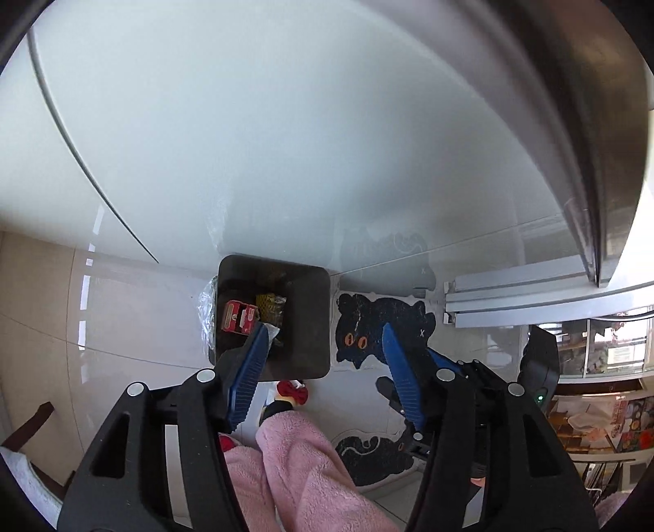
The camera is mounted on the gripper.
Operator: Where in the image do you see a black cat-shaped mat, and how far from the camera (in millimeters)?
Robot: (376,331), 913mm
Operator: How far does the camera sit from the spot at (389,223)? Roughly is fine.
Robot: It's 228mm away.
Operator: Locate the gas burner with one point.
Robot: This photo doesn't show any gas burner.
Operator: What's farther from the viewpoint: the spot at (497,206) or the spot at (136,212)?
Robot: The spot at (136,212) is further away.
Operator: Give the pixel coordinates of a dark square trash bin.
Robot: (310,319)
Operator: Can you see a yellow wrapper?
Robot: yep
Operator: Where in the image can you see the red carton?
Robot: (239,317)
